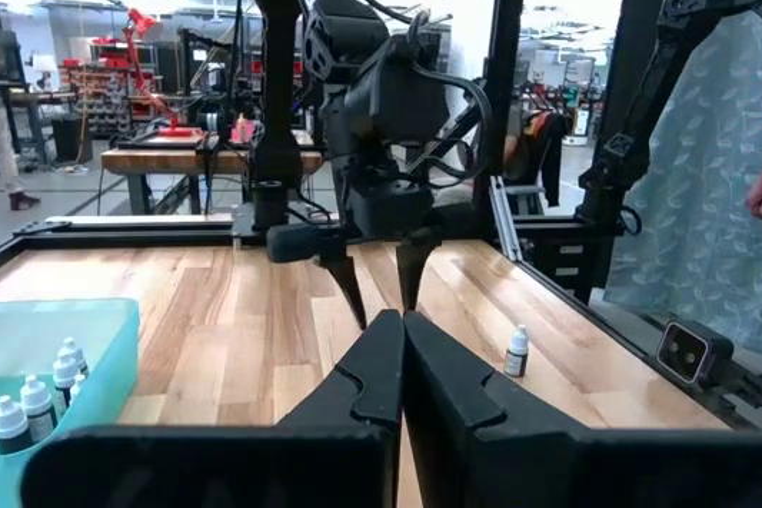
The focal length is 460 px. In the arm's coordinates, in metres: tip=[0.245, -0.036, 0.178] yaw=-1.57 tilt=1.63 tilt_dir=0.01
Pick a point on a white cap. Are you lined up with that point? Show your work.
White cap: pixel (10, 421)
Spot straight below the gripper: below the image
Gap right in the image ≈ -0.250 m
Gap up in the image ≈ 0.165 m
Image right, in the arm's axes = (cos(yaw), sin(yaw)) = (cos(-1.57), sin(-1.57)) = (0.001, -1.000)
Image up, in the arm's axes = (-sin(yaw), cos(yaw)) = (1.000, 0.001)
Move = gap right × image right + gap up × image up = -0.250 × (0.001, -1.000) + 0.165 × (1.000, 0.001) = (0.165, 0.250) m
Goal = tip + move = (0.245, -0.036) + (0.165, 0.250) = (0.410, 0.214) m
Distance to move = √(0.165² + 0.250²) = 0.300 m
Lined up (within 0.02 m)? 0.300 ≥ 0.02, so no
